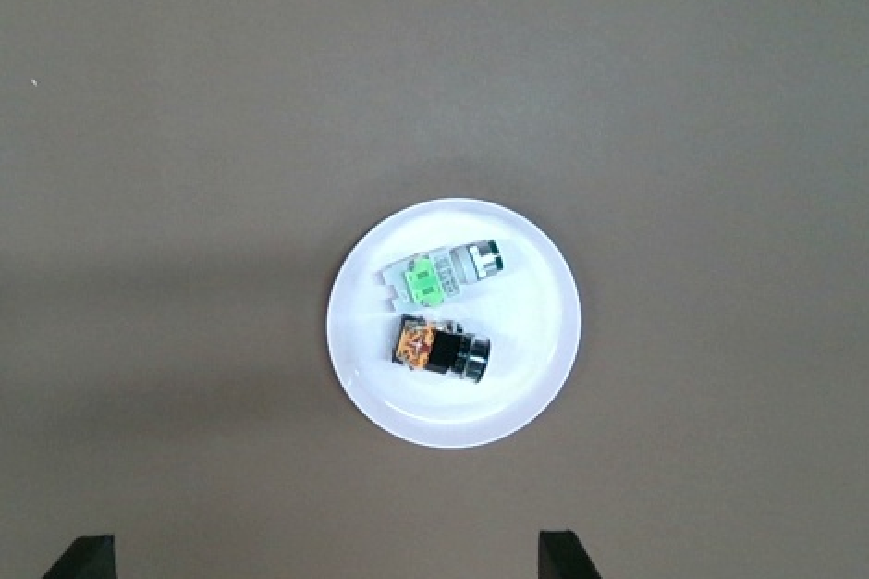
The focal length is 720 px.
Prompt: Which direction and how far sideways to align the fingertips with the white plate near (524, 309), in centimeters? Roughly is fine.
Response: Seen from the wrist camera, the white plate near (524, 309) is offset from the fingertips by 12 centimeters right.

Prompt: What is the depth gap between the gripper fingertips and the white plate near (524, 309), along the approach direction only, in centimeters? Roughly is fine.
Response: Along the tool axis, the white plate near (524, 309) sits beyond the tool tip by 37 centimeters.

